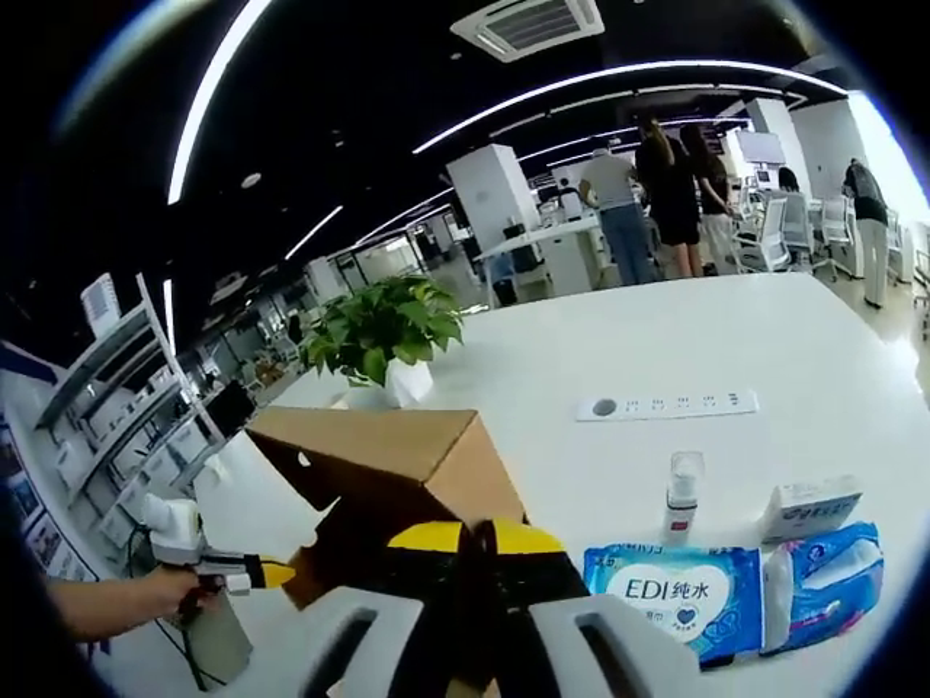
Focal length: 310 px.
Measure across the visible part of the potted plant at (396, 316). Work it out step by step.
Physical size ≈ 27.6 cm
Edges: (358, 385), (419, 277)
Size in the image = √((419 − 358)² + (385 − 277)²) = 124 px
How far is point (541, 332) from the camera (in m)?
0.801
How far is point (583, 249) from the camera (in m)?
2.842
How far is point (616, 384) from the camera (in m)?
0.489
